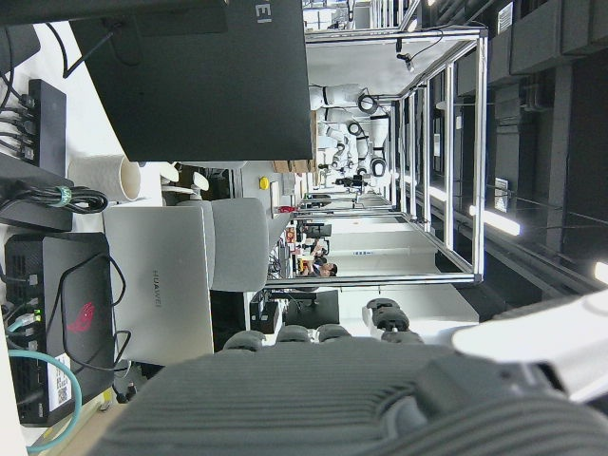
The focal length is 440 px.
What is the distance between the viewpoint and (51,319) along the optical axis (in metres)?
0.63

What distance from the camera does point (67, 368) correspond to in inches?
24.01

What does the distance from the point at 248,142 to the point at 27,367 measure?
447 mm

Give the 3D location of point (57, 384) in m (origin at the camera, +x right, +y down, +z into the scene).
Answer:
(-0.347, 0.214, 0.614)

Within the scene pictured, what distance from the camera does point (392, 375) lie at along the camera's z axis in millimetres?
88

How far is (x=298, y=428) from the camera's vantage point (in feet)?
0.25

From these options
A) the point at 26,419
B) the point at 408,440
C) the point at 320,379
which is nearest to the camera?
the point at 408,440

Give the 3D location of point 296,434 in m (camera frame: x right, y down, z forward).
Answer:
(-0.001, 0.035, 0.075)

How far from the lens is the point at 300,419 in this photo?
0.08 m

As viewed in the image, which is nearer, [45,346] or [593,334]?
[593,334]

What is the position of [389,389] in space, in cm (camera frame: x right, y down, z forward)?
(1.6, 3.0, 8.4)

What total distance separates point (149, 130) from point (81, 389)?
0.42 m

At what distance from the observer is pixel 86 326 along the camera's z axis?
70.8 cm

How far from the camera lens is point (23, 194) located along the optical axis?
1.848 ft

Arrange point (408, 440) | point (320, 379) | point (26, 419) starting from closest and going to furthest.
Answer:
point (408, 440)
point (320, 379)
point (26, 419)

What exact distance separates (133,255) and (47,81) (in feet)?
1.03

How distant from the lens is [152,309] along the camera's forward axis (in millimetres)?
822

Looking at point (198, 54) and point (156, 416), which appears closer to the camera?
point (156, 416)

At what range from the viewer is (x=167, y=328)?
824mm

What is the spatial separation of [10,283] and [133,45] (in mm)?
372

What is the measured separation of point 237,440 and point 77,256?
0.70 metres

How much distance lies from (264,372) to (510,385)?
0.05m
